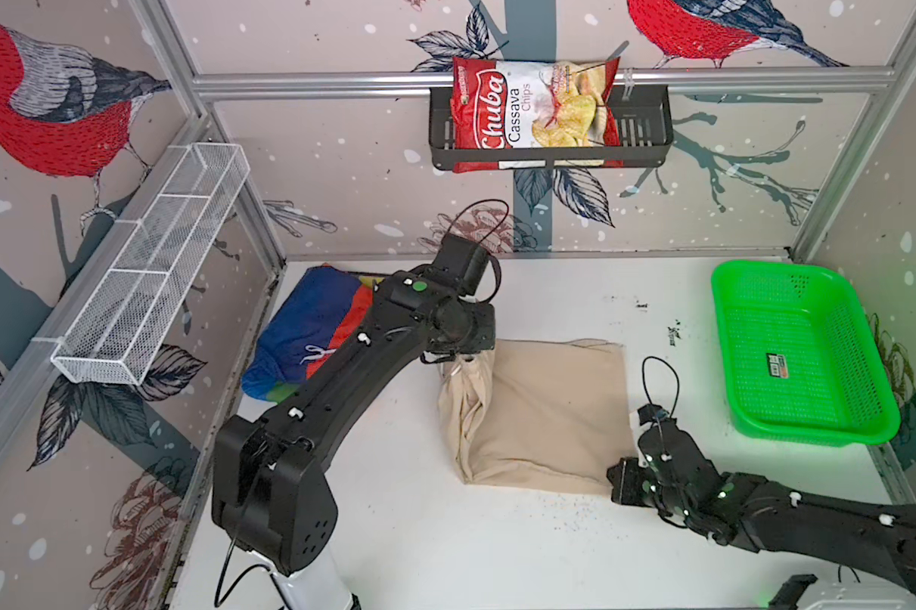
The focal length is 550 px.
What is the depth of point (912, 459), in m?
0.944
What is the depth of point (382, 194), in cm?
116.3
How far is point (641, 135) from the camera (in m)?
0.972
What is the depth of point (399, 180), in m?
1.149
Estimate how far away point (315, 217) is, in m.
1.226
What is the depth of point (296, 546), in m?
0.465
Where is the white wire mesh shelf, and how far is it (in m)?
(192, 189), 0.922 m
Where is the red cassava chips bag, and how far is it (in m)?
(576, 117), 0.909 m
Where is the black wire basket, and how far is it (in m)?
(647, 140), 0.972 m
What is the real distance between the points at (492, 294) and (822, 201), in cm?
84.6
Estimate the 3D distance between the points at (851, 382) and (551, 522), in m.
0.593
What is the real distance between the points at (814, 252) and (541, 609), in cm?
97.2
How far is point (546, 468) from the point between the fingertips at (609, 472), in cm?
10.1
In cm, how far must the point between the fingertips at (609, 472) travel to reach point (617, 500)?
11.0
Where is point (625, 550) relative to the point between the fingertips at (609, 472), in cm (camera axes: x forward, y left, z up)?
-4.8, -1.6, -10.4
